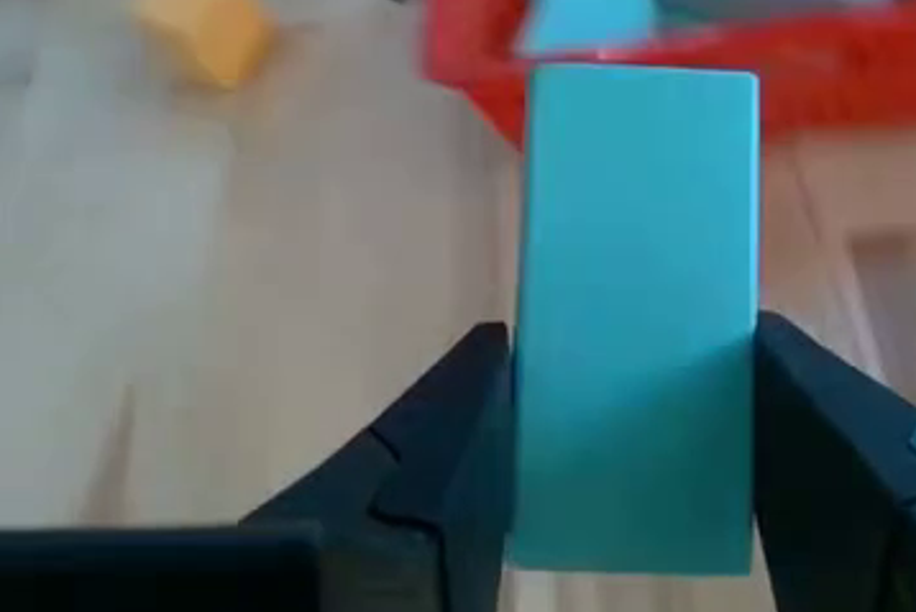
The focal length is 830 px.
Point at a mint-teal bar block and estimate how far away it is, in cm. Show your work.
Position in the image: (640, 144)
Edge pixels: (629, 573), (646, 68)
Size in the image = sqrt((646 - 629)^2 + (573 - 68)^2) = 505 px
Actual size: about 5.7 cm
Distance from the camera = focal length * actual size / size in the image = 830 * 5.7 / 505 = 9.4 cm
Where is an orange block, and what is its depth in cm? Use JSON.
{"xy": [198, 8], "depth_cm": 26.4}
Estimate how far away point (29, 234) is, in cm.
26.6
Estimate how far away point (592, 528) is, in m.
0.090
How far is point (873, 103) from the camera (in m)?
0.210
